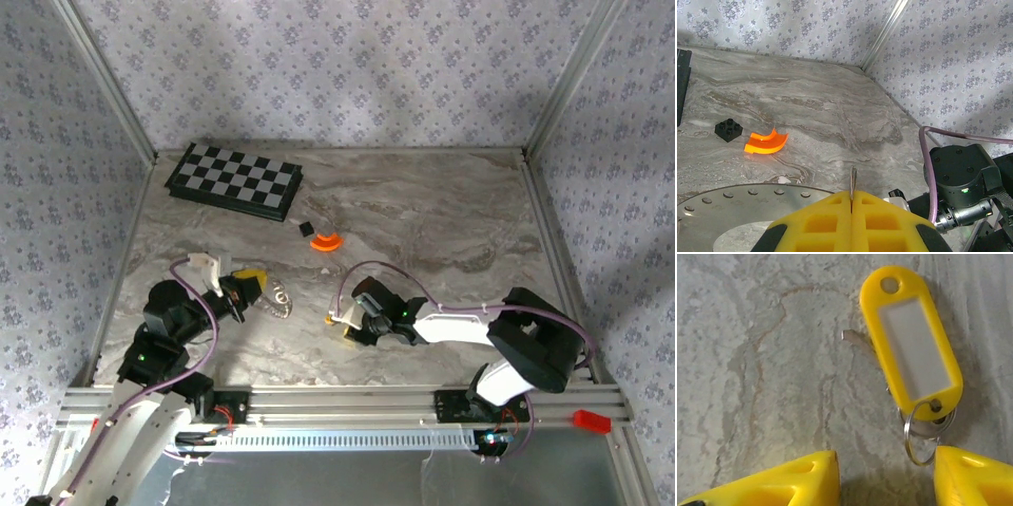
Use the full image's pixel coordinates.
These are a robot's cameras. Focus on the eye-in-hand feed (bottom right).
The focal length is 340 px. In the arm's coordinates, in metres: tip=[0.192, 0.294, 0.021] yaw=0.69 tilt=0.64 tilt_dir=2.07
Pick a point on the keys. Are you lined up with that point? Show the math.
Keys: pixel (909, 342)
Going straight down, the gripper lands at: (884, 462)
Offset right in the image ≈ 0.007 m
Offset up in the image ≈ 0.036 m
Image right, in the arm's axes = (cos(yaw), sin(yaw)) = (cos(0.69), sin(0.69)) = (0.771, 0.637)
Image up, in the arm's axes = (-sin(yaw), cos(yaw)) = (-0.637, 0.771)
Move = offset right · image right + offset up · image up = 0.007 · (0.771, 0.637) + 0.036 · (-0.637, 0.771) = (-0.018, 0.032) m
Goal = tip + move = (0.192, 0.294) + (-0.018, 0.032) = (0.174, 0.326) m
Distance to move = √((-0.018)² + 0.032²) = 0.037 m
Lined up (within 0.02 m)? 0.037 ≥ 0.02, so no
